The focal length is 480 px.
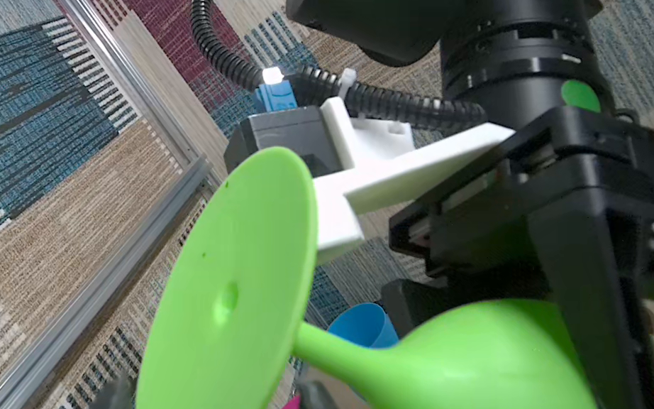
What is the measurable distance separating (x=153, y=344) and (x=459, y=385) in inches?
3.20

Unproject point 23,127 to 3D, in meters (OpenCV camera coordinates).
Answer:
(-0.419, -0.095, 0.578)

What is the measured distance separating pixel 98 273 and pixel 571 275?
0.545 meters

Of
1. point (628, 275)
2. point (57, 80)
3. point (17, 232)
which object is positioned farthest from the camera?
point (57, 80)

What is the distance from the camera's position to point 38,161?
587 mm

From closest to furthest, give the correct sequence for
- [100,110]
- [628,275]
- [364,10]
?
[628,275]
[364,10]
[100,110]

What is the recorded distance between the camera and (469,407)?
134 mm

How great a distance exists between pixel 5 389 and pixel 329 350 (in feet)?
1.464

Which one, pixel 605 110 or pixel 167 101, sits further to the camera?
pixel 167 101

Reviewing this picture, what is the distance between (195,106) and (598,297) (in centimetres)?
76.6

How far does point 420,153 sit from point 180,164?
757 mm

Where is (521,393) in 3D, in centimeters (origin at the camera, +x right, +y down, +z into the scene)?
(4.4, 4.1, 13.7)

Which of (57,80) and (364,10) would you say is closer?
(364,10)

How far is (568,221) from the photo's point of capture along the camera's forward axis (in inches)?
5.73

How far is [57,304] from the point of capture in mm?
555

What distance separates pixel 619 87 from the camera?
0.717 meters

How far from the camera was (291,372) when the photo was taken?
75.3 cm

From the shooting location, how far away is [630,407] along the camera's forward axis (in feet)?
0.444

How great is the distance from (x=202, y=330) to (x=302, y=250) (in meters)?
0.041

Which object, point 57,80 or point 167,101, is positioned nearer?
point 57,80

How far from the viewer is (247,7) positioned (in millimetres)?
716

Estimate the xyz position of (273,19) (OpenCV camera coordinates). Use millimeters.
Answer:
(-86, -271, 721)

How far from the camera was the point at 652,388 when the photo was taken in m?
0.140
